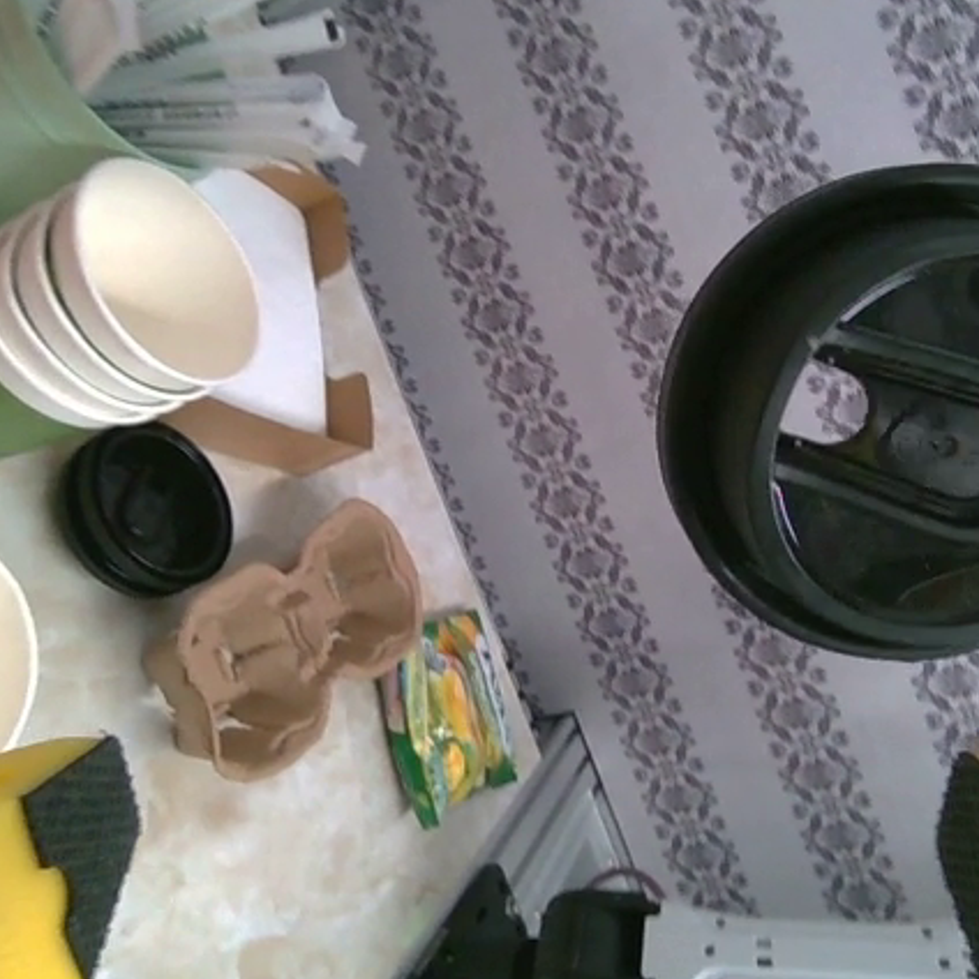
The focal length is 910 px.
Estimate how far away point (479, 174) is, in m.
0.794
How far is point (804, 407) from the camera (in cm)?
73.3
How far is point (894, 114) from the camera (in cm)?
66.7
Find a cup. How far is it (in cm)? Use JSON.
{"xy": [153, 278], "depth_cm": 35.5}
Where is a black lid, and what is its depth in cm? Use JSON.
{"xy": [142, 497], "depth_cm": 46.5}
